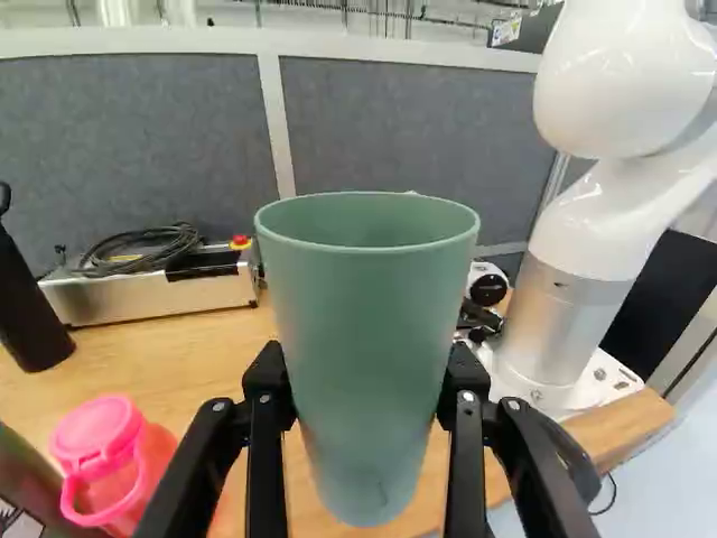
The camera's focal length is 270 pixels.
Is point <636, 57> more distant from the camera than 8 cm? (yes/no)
yes
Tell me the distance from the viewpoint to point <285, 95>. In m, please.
It's 0.588 m away.
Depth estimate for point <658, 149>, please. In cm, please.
That's 23.6 cm.
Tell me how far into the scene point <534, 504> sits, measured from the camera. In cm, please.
About 8.9 cm.
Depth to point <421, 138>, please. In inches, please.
27.8 in.
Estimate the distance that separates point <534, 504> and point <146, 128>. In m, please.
Approximately 0.795 m.
